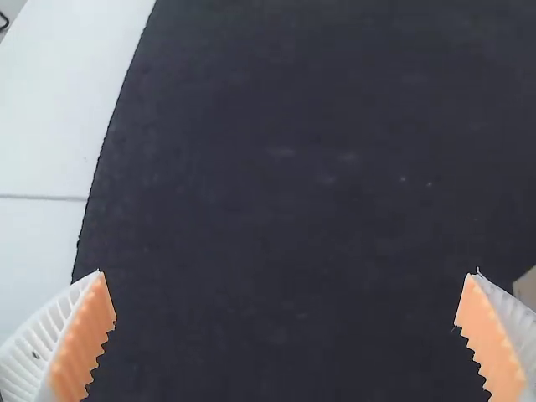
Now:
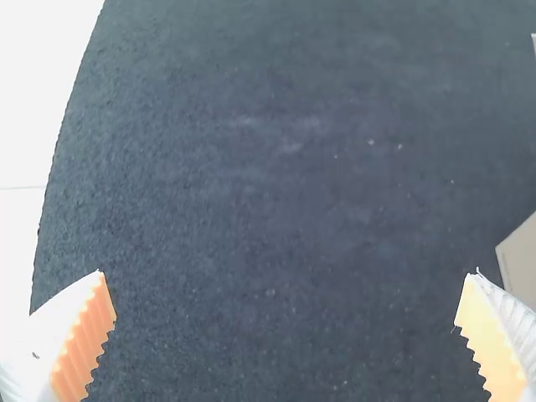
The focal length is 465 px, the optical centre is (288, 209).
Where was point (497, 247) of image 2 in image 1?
[514, 283]
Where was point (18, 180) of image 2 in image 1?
[59, 191]
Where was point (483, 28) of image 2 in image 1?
[515, 67]
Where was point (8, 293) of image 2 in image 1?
[43, 298]
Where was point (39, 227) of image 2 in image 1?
[79, 240]
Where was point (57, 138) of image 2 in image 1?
[99, 154]
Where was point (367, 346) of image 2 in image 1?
[385, 370]
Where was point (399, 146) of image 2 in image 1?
[429, 183]
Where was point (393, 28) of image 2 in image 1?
[428, 65]
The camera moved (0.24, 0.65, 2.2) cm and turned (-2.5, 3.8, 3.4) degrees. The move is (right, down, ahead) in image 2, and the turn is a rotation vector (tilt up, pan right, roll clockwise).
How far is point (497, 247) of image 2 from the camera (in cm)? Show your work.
Match in image 1: (514, 283)
Lens distortion: too large to triangulate
Depth ≈ 35.9 cm
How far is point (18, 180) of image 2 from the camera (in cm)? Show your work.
Match in image 1: (59, 191)
Lens distortion: too large to triangulate
Depth ≈ 37.8 cm
